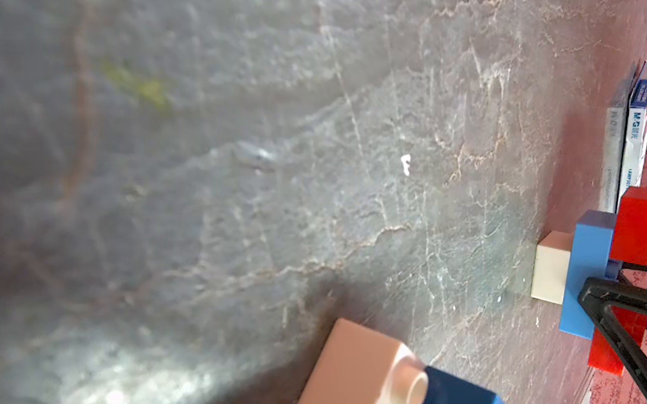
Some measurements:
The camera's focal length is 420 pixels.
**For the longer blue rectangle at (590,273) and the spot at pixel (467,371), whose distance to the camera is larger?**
longer blue rectangle at (590,273)

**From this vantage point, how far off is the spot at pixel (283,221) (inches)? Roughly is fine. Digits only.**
3

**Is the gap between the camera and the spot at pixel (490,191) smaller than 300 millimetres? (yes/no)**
Yes

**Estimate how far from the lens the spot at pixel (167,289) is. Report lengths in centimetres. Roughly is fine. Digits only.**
7

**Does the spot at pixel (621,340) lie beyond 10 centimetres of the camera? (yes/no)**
Yes

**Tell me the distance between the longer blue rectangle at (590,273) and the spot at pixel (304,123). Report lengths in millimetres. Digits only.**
197

